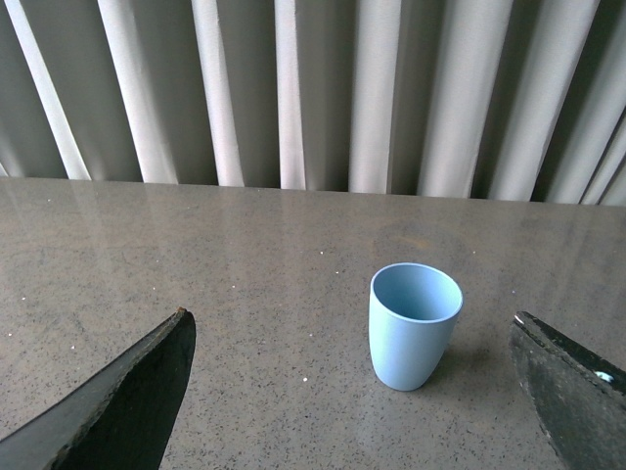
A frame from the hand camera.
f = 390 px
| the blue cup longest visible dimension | 0.116 metres. |
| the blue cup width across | 0.071 metres. |
